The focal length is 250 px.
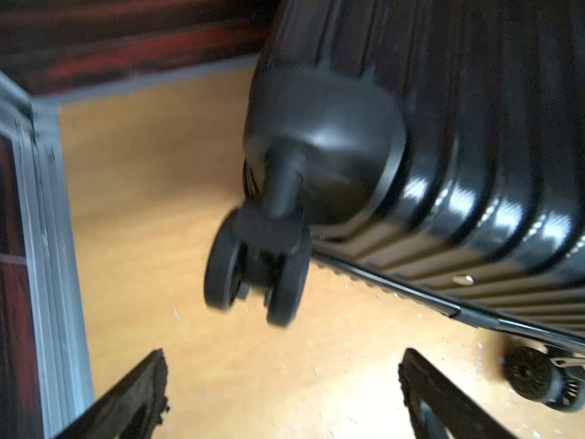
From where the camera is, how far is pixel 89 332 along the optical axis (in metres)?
0.26

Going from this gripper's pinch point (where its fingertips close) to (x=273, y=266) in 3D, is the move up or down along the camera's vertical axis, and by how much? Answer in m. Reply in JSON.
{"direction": "up", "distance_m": 0.030}

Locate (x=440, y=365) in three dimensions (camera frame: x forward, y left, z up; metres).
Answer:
(0.313, -0.177, -0.166)

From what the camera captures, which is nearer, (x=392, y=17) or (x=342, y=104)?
(x=342, y=104)

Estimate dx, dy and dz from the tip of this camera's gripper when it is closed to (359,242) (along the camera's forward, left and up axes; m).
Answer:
(0.054, -0.047, 0.038)

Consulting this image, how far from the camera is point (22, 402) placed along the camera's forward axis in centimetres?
22.2

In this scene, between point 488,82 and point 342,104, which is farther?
point 488,82

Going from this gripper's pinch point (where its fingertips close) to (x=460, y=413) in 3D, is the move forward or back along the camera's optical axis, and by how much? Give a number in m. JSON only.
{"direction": "back", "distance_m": 0.029}

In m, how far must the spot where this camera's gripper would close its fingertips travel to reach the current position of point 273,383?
0.22

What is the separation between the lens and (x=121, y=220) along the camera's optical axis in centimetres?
29.0

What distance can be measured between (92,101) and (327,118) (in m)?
0.39

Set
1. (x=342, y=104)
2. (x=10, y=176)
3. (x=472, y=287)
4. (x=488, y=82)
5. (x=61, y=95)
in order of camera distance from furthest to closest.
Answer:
(x=61, y=95) → (x=10, y=176) → (x=472, y=287) → (x=488, y=82) → (x=342, y=104)

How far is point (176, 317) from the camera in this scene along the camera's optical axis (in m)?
0.27

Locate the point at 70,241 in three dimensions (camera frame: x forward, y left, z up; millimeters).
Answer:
(282, 276, -25)

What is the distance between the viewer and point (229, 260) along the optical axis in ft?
0.35

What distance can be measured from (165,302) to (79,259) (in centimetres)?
11.5

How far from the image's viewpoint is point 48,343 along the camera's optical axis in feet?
0.84

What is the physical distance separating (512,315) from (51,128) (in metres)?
0.54

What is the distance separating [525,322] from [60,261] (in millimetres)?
467

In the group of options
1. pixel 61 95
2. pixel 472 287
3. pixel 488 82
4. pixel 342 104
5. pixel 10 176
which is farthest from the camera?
pixel 61 95

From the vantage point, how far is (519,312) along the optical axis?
0.602 ft

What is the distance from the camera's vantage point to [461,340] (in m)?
0.33

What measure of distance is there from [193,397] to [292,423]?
0.11 meters

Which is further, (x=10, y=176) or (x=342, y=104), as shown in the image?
(x=10, y=176)

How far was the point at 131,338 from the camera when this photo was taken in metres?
0.26

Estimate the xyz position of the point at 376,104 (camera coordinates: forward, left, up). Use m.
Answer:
(0.112, -0.037, 0.048)

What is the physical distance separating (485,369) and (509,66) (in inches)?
13.01
